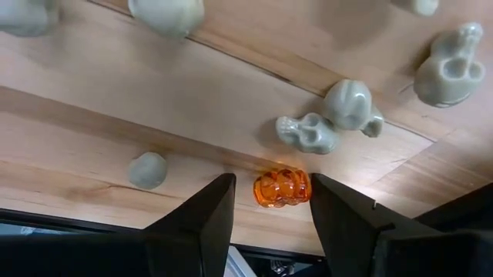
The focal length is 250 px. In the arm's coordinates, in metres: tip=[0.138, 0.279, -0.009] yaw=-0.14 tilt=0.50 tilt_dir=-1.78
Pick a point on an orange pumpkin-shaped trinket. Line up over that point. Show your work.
Orange pumpkin-shaped trinket: at (281, 187)
Where the gripper would land: (275, 180)
Offset right in the image ≈ 0.001 m
Offset up in the image ≈ 0.009 m (measured in the arm's xy plane; from this camera angle, the point appears below the landing spot)
Image right, in the arm's axes = (cos(yaw), sin(yaw)) = (cos(-0.14), sin(-0.14)) = (0.990, -0.140)
Image up, in the arm's axes = (-sin(yaw), cos(yaw)) = (0.140, 0.990)
Move = offset right · image right + offset up · image up = 0.001 · (0.990, -0.140) + 0.009 · (0.140, 0.990) = (0.002, 0.009) m
New position = tip + move = (0.138, 0.279) + (0.002, 0.009) = (0.140, 0.288) m
Distance to move = √(0.002² + 0.009²) = 0.009 m
Lined up to begin with (within 0.02 m)? 0.009 < 0.02, so yes
